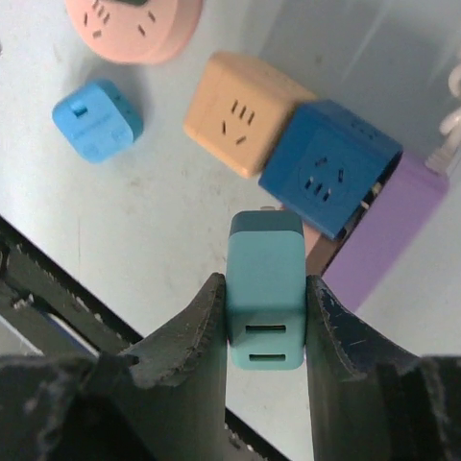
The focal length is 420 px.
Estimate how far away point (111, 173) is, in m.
0.376
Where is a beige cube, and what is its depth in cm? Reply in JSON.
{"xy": [247, 98], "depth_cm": 23.5}
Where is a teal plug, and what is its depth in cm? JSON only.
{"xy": [267, 245], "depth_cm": 13.9}
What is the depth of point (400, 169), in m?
0.229
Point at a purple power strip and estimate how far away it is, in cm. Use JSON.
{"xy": [414, 191], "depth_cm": 22.9}
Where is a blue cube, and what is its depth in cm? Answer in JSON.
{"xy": [97, 120], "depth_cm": 33.1}
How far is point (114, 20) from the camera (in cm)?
29.1
